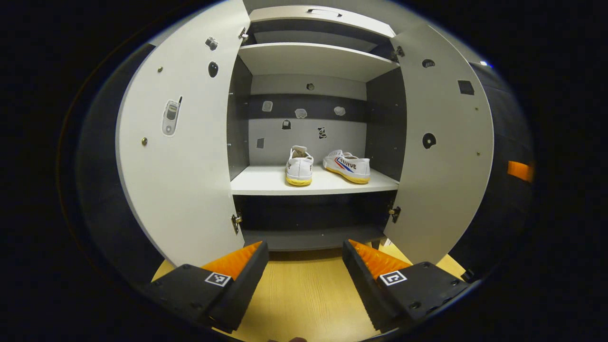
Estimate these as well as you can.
Q1. Please report the distance between the lens and the shoe at (298, 167). Measure in centimeters. Round it.
A1. It's roughly 36 centimetres from the lens.

Q2. Can I get the width of the shoe at (298, 167)? Measure in centimeters. Round it.
A2. Roughly 7 centimetres.

